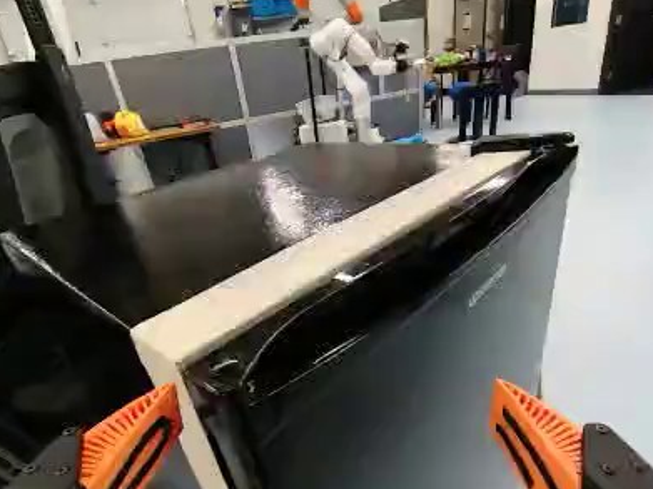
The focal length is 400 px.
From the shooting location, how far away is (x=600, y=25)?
632.3 cm

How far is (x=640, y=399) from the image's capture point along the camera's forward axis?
3.385ft

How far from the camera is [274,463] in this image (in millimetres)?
167

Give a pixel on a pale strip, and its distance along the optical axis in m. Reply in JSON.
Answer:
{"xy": [316, 259], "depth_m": 0.237}

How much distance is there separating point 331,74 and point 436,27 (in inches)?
213.92

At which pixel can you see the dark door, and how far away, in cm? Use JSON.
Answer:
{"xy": [410, 404], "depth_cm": 25.2}

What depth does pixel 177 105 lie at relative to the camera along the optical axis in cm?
279.1

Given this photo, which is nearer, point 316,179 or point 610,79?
point 316,179

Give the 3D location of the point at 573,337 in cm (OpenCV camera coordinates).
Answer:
(84.9, 32.0, 131.5)

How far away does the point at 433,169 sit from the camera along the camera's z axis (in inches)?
16.06

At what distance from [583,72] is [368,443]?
26.660ft

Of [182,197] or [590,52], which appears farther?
[590,52]

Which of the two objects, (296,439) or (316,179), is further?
(316,179)

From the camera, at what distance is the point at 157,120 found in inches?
108.30

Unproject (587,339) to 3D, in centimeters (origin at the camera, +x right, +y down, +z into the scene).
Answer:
(88.5, 32.2, 129.7)

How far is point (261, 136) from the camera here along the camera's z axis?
3.229 metres

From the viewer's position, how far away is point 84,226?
15.24 inches

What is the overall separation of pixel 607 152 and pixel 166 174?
3591 mm

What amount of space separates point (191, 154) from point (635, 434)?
2.918 m
